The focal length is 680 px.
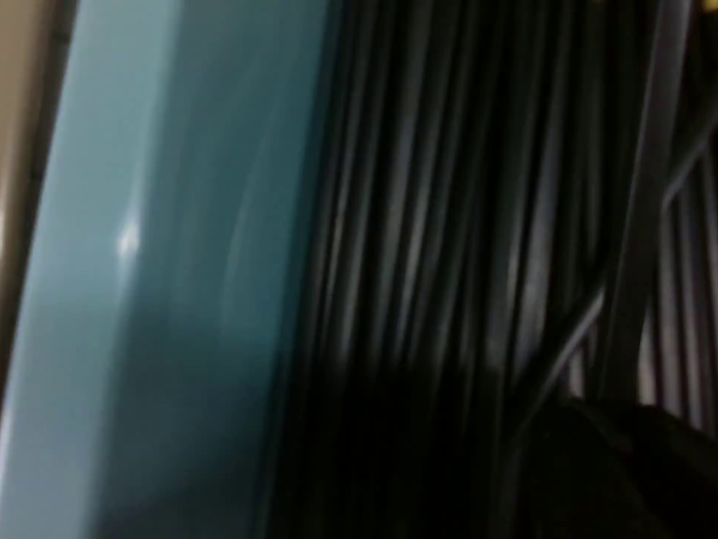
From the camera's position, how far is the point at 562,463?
9.5 centimetres

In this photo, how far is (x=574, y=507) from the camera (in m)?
0.086

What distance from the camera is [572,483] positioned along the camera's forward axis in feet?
0.296

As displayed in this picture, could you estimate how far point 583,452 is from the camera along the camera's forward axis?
3.77 inches
